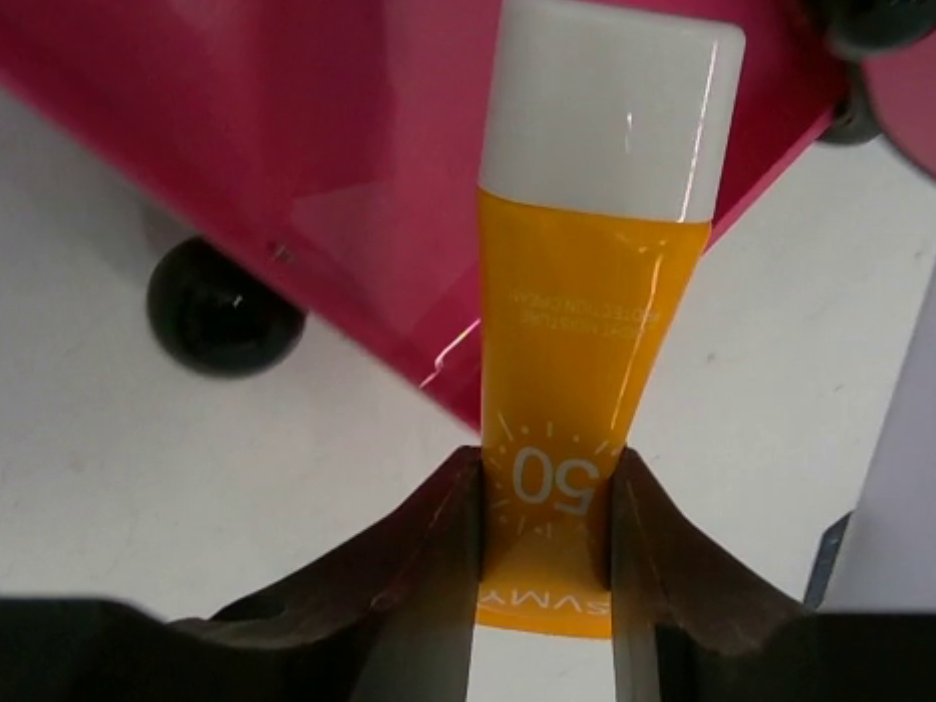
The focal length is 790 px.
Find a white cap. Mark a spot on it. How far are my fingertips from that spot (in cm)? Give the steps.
Where the fingertips would meet: at (546, 456), depth ≈ 14.9 cm
White cap: at (610, 111), depth ≈ 10.5 cm
Ahead = object depth − fingertip depth = 10.5 − 14.9 = -4.4 cm
Right of the fingertips ≈ 1.0 cm
Down from the fingertips ≈ -5.1 cm
Distance = √(ahead² + right² + down²) = √((-4.4)² + 1.0² + (-5.1)²) = 6.8 cm
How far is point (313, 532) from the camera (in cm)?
23.5
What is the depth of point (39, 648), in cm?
3.2
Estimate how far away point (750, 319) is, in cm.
33.3
